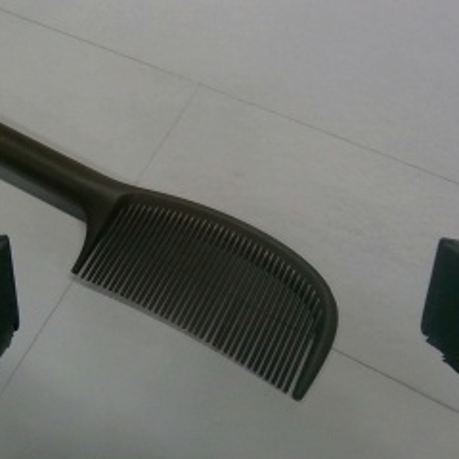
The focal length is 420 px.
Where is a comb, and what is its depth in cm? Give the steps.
Position in the image: (196, 259)
Edge pixels: (92, 283), (144, 189)
Span in pixels = sqrt((144 - 92)^2 + (283 - 189)^2) = 107 px
Physical span ≈ 4.6 cm
Distance from the camera = focal length * physical span / span in pixels = 420 * 4.6 / 107 = 18.1 cm
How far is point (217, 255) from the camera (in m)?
0.177
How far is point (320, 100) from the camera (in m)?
0.207
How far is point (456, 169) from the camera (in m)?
0.188
